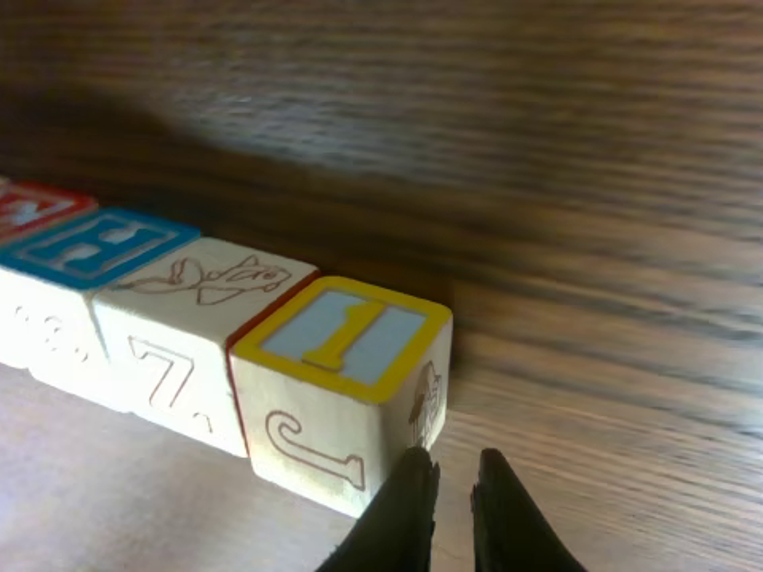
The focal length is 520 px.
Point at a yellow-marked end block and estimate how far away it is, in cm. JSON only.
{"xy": [344, 358], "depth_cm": 8.8}
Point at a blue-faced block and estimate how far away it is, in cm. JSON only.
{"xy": [46, 272], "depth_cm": 10.2}
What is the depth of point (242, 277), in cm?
10.5
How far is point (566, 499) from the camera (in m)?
0.12
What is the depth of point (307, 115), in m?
0.10
